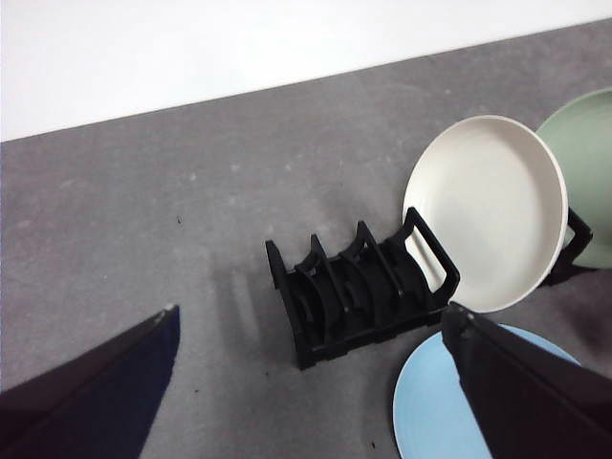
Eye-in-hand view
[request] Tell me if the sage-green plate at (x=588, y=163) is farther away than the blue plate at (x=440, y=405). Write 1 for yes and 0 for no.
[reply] 1
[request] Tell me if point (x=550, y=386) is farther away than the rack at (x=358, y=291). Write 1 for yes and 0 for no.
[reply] 0
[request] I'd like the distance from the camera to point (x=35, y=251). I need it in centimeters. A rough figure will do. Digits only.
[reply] 58
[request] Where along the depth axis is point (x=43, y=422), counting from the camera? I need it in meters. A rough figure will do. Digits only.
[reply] 0.07
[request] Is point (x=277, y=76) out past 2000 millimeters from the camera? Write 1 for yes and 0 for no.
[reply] 0
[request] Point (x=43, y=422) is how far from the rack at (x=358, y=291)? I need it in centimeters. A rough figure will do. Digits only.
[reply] 44
